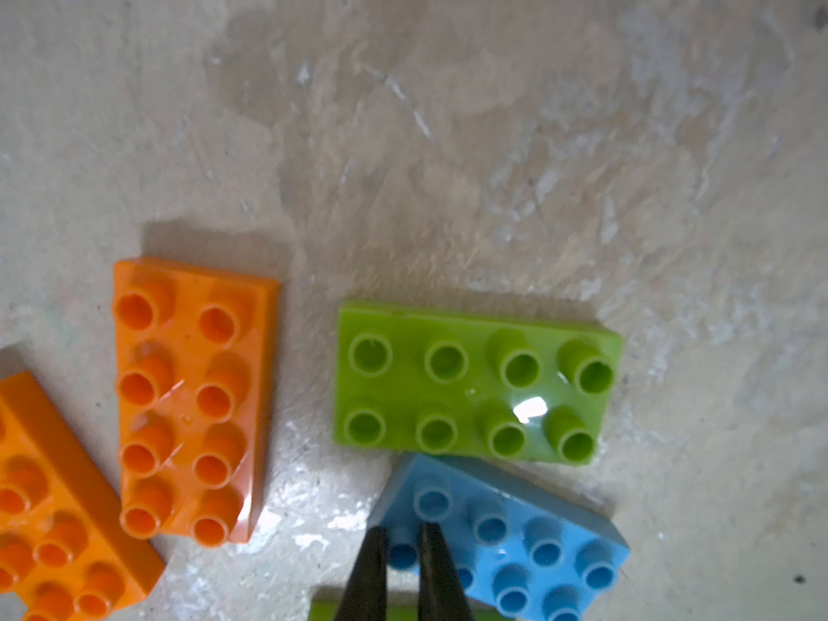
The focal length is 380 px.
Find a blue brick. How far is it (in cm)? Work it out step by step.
Location: (539, 554)
Endpoints: (383, 491), (610, 588)
Size in the image = sqrt((610 - 383)**2 + (588 - 491)**2) = 247 px
Physical size ~ 6.0 cm
Distance from the camera = focal length * physical size / size in the image = 380 * 6.0 / 247 = 9.2 cm
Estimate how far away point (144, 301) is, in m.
0.075
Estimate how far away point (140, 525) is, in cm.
8.5
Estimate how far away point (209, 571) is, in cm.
10.3
